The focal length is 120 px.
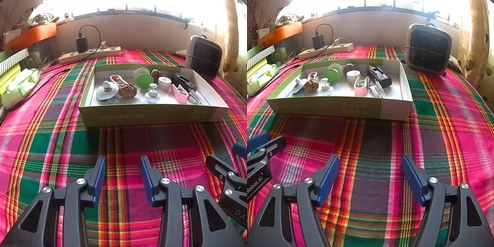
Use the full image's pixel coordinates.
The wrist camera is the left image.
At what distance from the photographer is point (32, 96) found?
230 millimetres

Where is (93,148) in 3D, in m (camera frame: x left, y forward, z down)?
(0.037, 0.138, 0.030)

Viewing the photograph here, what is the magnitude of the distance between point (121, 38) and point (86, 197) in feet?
2.04

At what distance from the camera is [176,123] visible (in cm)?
16.4

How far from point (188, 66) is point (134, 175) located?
34.1cm

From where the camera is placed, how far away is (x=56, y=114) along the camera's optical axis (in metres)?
0.18

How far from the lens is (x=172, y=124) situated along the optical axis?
0.531ft

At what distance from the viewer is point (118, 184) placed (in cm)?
10.8

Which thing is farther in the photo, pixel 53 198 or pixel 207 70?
pixel 207 70

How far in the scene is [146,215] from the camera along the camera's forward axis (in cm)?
8.5

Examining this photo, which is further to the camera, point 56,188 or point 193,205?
point 56,188

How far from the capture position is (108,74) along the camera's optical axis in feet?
0.80

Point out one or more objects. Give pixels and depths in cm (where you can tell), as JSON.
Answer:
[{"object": "white knobbed lid", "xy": [106, 91], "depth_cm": 18.2}, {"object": "tissue pack", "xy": [19, 87]}, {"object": "green round lid", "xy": [144, 81], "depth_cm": 20.7}, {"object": "power strip", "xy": [90, 54], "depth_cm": 37.8}, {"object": "walnut", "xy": [127, 91], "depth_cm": 18.0}, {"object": "pink clip", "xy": [178, 93], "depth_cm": 19.2}]

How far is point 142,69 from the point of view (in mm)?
215

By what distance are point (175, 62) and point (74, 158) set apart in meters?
0.46

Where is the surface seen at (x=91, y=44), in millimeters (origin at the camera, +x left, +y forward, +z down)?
(159, 486, -402)

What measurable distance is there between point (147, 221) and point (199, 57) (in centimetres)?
38.6

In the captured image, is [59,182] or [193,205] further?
[59,182]
